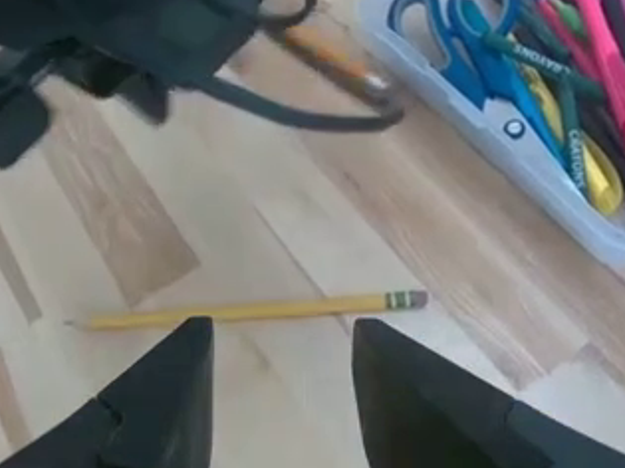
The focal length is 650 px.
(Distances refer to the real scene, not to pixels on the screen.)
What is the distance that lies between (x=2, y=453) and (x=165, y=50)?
22.3 centimetres

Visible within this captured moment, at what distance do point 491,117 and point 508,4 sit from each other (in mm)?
74

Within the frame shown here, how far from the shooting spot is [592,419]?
30.8cm

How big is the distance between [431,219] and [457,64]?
0.307 feet

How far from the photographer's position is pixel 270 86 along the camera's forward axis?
0.414m

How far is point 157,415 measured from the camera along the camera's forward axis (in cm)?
6.8

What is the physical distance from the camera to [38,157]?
39.8cm

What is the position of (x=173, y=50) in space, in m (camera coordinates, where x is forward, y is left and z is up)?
(0.230, 0.051, 0.067)

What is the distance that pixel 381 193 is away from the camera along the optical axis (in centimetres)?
37.1

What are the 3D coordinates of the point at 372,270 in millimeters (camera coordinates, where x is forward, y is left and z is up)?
(348, -30, -19)

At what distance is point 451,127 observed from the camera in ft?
1.276

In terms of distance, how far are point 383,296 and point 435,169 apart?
0.276ft

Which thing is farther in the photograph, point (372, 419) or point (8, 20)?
point (8, 20)

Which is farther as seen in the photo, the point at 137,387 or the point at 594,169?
the point at 594,169

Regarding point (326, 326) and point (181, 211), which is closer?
point (326, 326)

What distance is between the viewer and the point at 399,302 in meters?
0.335

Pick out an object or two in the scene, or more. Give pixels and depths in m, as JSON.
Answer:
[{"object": "yellow pencil", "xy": [252, 308], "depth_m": 0.340}]

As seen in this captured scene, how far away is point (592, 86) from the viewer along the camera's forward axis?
0.371 m
